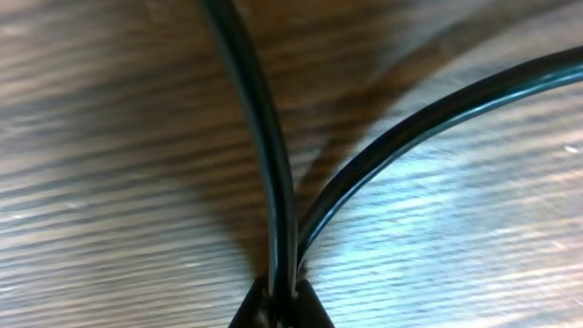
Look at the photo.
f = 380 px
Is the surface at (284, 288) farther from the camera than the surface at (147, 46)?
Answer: yes
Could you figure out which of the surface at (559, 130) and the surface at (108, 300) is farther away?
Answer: the surface at (108, 300)
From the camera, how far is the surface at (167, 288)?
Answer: 9.7 centimetres
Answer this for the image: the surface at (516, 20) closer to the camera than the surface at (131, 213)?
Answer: yes
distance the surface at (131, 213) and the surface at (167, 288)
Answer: 2.5 centimetres
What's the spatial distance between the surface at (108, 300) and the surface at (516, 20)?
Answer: 11.2 centimetres
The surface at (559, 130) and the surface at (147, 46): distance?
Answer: 7.8 centimetres
